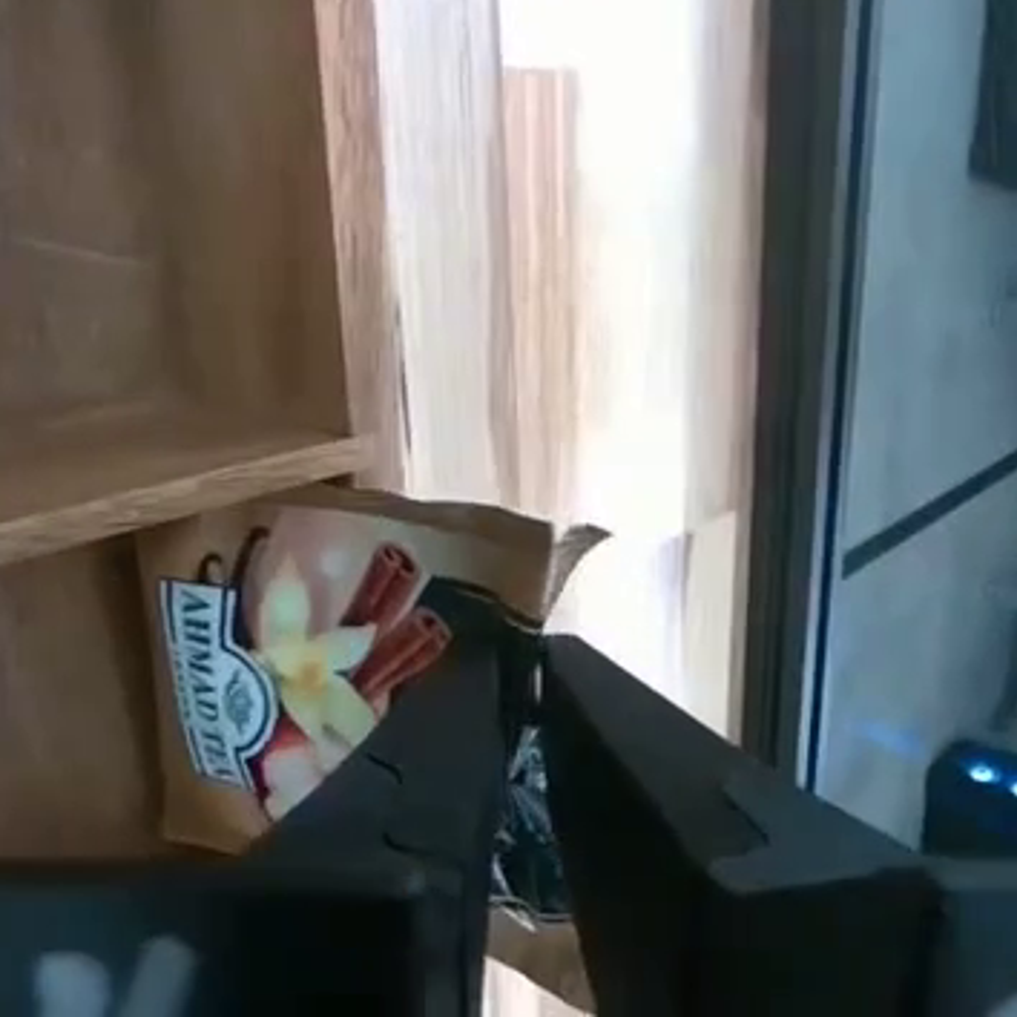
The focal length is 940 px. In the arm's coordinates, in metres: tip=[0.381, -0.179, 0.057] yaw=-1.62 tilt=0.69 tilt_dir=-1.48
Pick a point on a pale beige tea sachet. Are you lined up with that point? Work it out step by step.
Pale beige tea sachet: at (282, 659)
Spot straight below the gripper: (254, 539)
Offset right in the picture ≈ -0.016 m, ignoring height (the point only appears right of the landing spot because of the viewpoint)
Offset up in the picture ≈ -0.004 m
Picture right, in the arm's axes = (cos(yaw), sin(yaw)) = (cos(-1.62), sin(-1.62)) = (-0.049, -0.999)
Picture up, in the arm's axes = (-sin(yaw), cos(yaw)) = (0.999, -0.049)
Move = offset right × picture right + offset up × picture up = -0.016 × (-0.049, -0.999) + (-0.004) × (0.999, -0.049) = (-0.003, 0.016) m
Target = tip + move = (0.381, -0.179) + (-0.003, 0.016) = (0.378, -0.163) m
Length of the move = √((-0.003)² + 0.016²) = 0.016 m
Lined up (within 0.02 m)? 0.016 < 0.02, so yes
